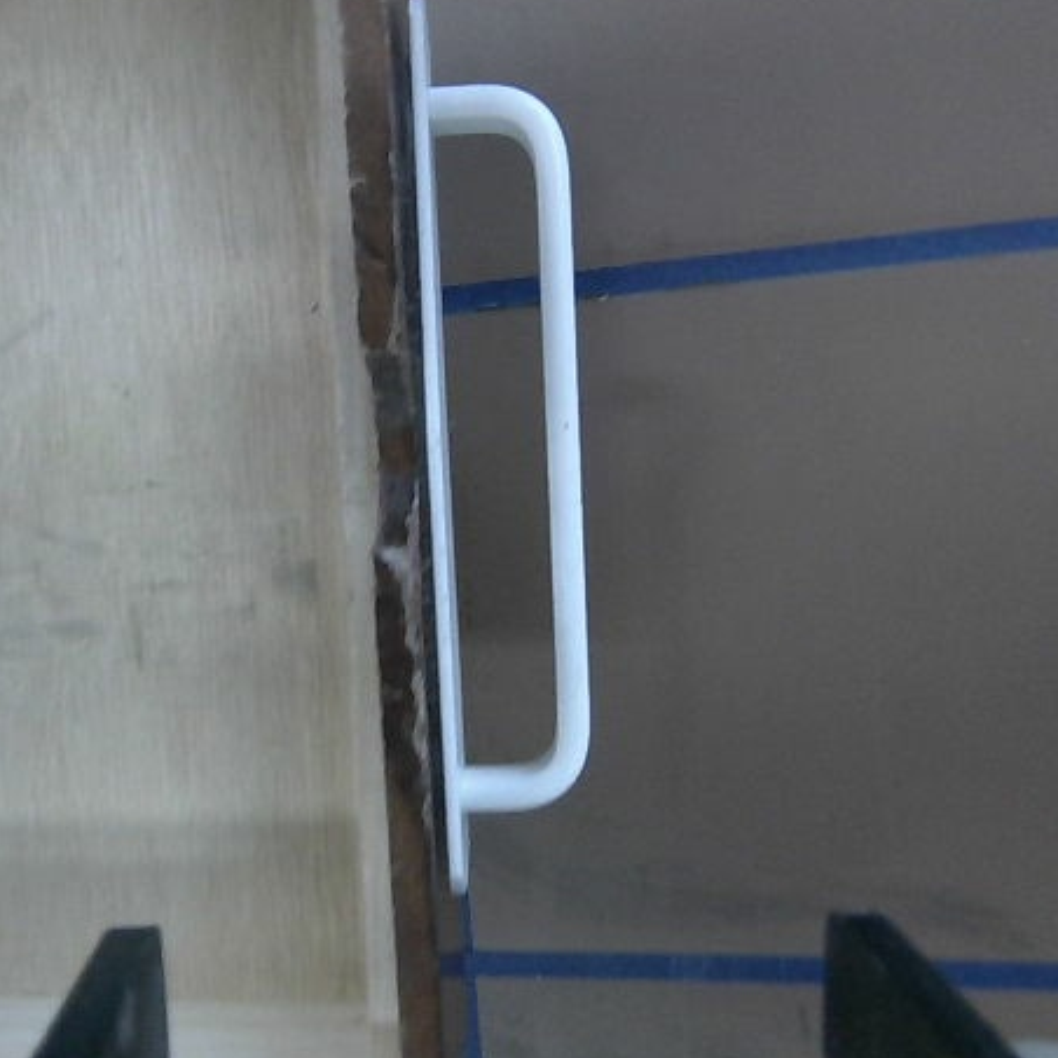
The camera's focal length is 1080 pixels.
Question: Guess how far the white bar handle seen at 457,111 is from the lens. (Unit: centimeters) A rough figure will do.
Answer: approximately 24 cm

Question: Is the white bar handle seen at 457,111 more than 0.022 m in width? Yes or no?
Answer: yes

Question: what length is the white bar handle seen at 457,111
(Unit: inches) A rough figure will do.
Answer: approximately 7 in

